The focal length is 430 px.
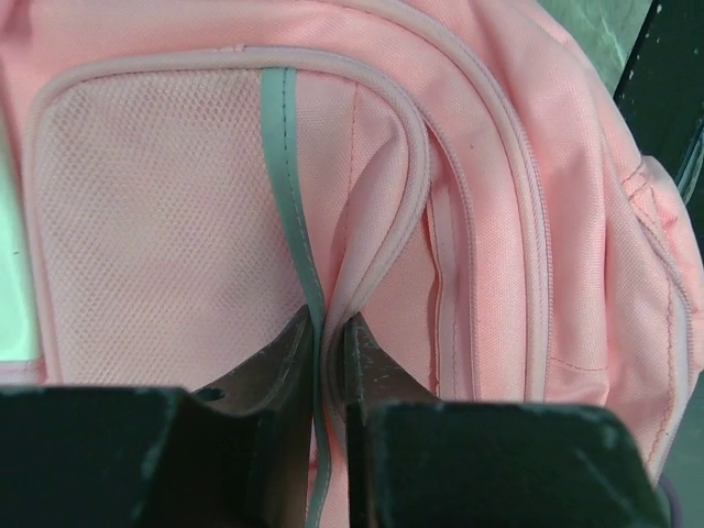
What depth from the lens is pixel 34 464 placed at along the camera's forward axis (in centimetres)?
3.1

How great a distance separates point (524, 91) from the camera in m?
0.15

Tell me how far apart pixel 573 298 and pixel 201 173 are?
14.2 cm

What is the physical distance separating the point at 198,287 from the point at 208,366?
30 mm

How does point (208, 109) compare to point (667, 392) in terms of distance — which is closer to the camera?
point (208, 109)

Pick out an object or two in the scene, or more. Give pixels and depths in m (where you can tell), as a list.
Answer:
- mesh pocket [155,209]
- grey strip [284,165]: 0.140 m

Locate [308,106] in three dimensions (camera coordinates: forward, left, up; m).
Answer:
(0.138, 0.013, 0.052)

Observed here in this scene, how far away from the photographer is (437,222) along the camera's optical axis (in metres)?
0.16

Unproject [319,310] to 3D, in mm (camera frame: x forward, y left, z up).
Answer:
(141, 10, -14)

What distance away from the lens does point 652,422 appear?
0.549ft

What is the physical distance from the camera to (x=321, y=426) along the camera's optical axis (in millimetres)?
140

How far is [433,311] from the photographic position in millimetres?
169

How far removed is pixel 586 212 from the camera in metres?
0.15

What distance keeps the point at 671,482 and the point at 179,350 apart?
1.183 feet

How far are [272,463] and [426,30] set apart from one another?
0.452 ft

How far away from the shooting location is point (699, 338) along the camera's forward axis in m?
0.17

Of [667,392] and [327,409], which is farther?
[667,392]
